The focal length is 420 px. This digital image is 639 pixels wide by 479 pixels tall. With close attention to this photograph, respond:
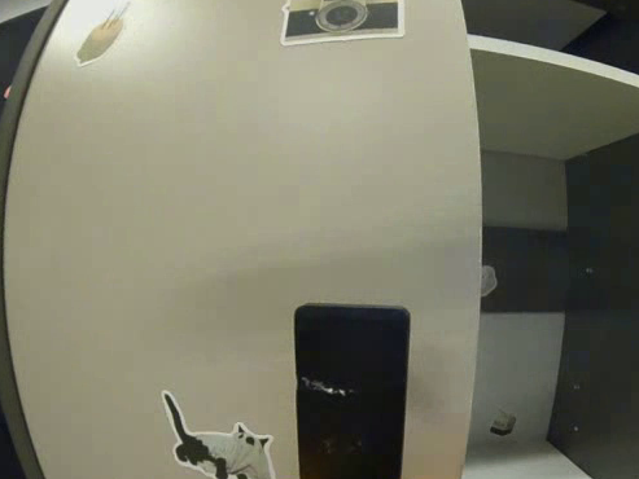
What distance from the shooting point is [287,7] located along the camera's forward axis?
161mm

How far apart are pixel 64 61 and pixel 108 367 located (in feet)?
0.701

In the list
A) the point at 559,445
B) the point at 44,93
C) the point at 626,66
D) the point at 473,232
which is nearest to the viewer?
the point at 473,232

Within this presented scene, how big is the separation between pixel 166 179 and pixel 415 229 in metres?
0.107

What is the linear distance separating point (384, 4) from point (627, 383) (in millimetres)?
425

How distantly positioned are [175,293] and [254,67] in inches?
4.47

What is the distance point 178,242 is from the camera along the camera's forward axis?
6.59 inches

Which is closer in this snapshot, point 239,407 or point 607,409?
point 239,407

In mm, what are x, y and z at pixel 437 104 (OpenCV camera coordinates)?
(42, -58, 143)

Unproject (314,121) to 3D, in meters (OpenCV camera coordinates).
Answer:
(-0.002, -0.052, 0.153)

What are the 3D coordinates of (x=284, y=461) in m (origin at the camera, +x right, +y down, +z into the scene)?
(-0.016, 0.103, 0.148)

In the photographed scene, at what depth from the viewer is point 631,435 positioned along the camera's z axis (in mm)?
280

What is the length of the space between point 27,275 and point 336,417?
0.197 m

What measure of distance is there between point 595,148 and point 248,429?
47.3cm

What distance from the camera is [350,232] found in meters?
0.147

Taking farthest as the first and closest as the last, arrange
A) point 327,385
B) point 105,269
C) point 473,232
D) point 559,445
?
point 559,445 > point 105,269 > point 473,232 > point 327,385

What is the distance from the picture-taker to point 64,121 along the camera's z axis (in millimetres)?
196

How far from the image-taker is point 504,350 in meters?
0.469

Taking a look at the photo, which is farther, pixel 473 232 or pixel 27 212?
pixel 27 212

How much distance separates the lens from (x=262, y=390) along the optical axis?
152 mm

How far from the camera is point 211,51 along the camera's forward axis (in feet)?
0.559

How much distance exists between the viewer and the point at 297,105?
0.511 feet

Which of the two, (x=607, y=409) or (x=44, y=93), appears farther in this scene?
(x=607, y=409)
